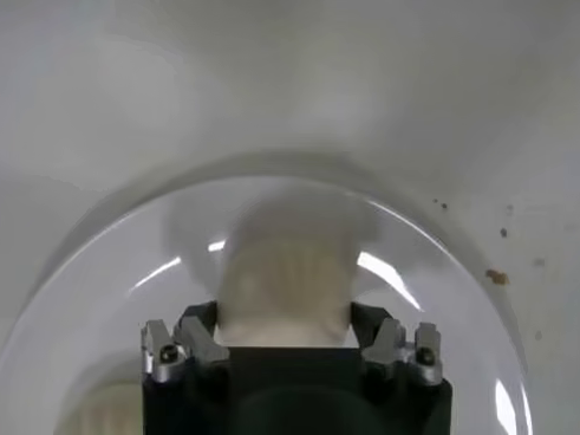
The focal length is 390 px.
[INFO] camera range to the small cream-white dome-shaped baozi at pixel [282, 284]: 232 mm
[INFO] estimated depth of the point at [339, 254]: 244 mm
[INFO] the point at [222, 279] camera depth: 242 mm
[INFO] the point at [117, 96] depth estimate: 241 mm
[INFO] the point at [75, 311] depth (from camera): 218 mm
